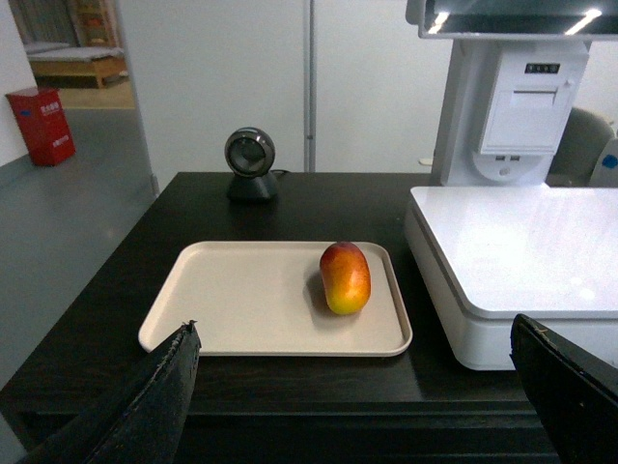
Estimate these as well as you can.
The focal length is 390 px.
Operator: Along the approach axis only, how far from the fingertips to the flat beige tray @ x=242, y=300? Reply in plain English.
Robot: Estimated 31.2 centimeters.
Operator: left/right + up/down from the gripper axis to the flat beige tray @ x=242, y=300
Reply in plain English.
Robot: It's 10.4 centimeters to the left and 24.8 centimeters down in the gripper's frame.
